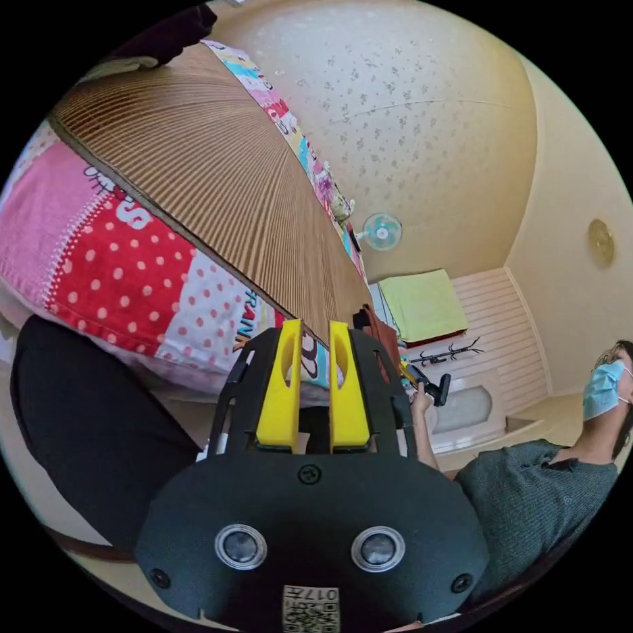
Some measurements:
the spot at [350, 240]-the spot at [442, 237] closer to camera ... the spot at [350, 240]
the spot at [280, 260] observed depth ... 13.3 in
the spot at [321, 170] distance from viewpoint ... 40.7 in
